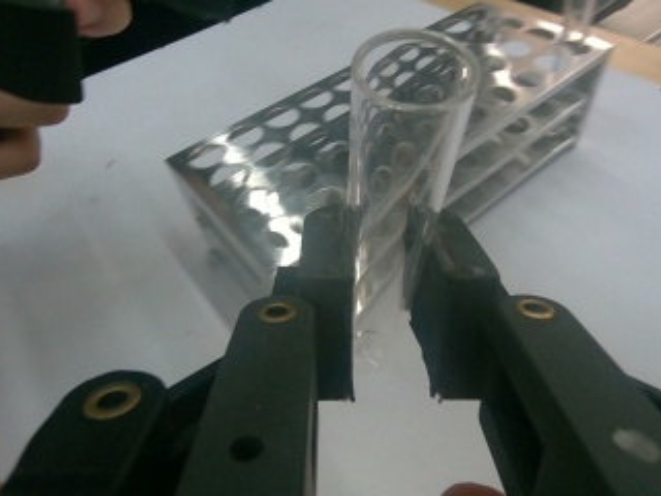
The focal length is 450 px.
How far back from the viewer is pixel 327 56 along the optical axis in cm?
42.8

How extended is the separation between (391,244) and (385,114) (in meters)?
0.03

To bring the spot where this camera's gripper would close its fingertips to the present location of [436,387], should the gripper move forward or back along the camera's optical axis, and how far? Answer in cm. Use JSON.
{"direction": "back", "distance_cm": 2.6}

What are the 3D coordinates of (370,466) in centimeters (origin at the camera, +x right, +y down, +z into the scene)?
(1.8, 9.6, 19.6)

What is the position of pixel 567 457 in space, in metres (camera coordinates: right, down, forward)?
(0.028, 0.025, 0.051)

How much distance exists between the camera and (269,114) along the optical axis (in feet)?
0.81

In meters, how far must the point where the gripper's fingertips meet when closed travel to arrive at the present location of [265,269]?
0.08

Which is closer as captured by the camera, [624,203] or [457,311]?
[457,311]

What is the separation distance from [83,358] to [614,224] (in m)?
0.32

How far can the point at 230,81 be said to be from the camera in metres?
0.42

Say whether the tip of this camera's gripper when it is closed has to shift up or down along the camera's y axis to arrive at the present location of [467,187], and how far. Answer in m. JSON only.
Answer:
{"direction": "up", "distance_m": 0.042}

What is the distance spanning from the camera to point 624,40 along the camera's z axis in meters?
0.43

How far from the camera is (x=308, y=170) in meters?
0.21

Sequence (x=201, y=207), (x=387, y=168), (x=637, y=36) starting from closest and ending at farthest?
1. (x=387, y=168)
2. (x=201, y=207)
3. (x=637, y=36)

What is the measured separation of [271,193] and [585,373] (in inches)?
6.51

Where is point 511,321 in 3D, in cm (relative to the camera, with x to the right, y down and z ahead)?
(2.9, 1.2, 7.1)

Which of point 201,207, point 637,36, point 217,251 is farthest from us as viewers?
point 637,36

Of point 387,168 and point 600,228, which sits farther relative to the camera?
point 600,228

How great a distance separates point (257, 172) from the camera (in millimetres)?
217

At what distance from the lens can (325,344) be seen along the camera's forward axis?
0.08 m

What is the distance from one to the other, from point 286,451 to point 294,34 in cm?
48.3

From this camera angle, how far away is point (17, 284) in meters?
0.29

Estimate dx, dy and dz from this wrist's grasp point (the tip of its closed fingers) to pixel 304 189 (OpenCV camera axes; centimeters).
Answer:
(-2.4, -3.6, 9.5)

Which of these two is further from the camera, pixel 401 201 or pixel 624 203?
pixel 624 203

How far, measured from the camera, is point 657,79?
38.5 cm

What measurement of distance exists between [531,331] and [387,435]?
0.15m
